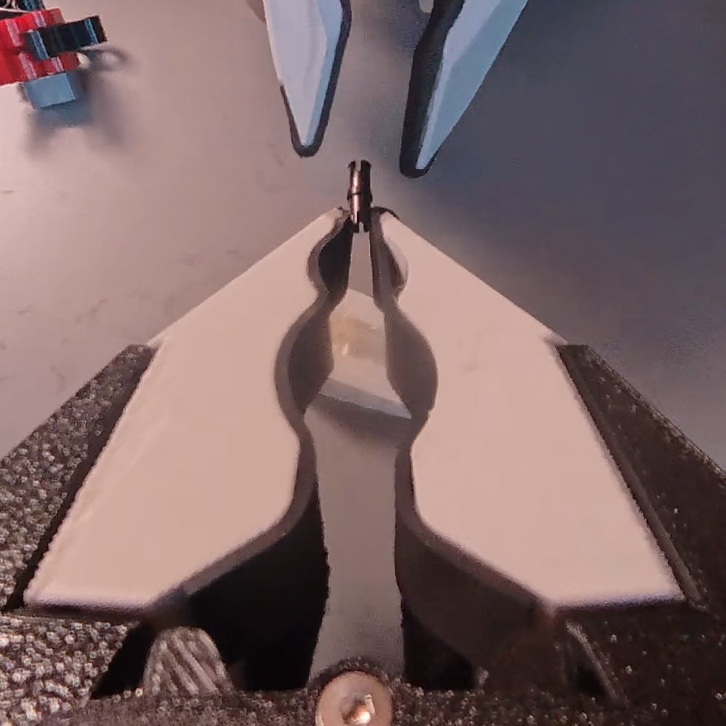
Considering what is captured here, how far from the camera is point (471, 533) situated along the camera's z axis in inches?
2.87

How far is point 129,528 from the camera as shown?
0.074m

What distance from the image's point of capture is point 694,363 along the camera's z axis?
0.614 feet

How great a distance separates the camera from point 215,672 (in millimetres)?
61

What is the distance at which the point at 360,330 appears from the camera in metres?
0.170

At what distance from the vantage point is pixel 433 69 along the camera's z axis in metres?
0.132

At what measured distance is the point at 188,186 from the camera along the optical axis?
0.190 m

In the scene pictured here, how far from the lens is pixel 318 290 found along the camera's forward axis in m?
0.108
